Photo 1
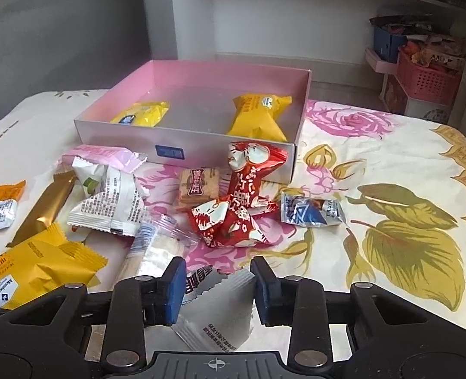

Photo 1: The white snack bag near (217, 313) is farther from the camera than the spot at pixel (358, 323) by 0.04 metres.
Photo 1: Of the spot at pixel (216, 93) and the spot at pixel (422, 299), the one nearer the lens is the spot at pixel (422, 299).
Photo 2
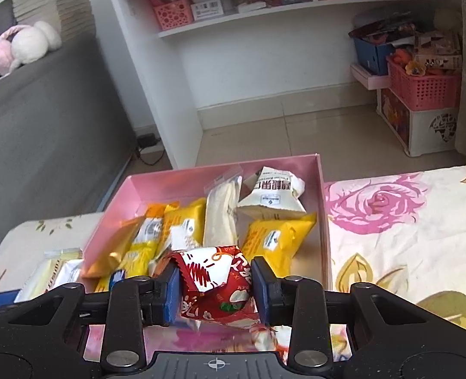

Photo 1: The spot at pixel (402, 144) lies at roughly 0.37 metres from the camera.
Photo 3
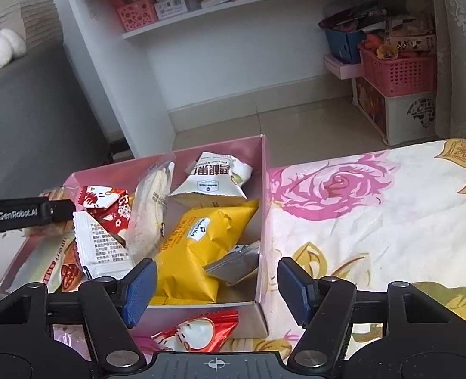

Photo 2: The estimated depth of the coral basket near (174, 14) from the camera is 0.86 metres.
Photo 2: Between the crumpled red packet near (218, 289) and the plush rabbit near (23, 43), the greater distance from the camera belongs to the plush rabbit.
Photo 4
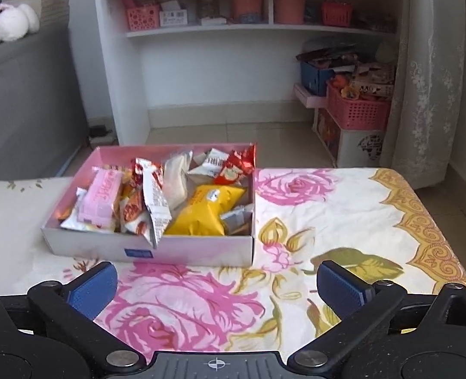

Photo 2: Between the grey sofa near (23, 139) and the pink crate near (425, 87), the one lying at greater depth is the pink crate.
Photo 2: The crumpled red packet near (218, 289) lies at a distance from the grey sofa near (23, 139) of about 0.71 metres.
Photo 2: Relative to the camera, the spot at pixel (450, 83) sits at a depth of 0.69 metres.
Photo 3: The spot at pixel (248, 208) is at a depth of 0.27 metres.
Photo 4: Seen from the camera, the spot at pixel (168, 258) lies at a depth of 0.34 metres.
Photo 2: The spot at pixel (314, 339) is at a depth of 0.06 metres.
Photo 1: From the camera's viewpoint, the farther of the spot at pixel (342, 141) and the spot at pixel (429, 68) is the spot at pixel (429, 68).
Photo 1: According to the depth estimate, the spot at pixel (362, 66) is 1.18 metres from the camera.
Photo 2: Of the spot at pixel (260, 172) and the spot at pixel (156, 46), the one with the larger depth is the spot at pixel (156, 46).
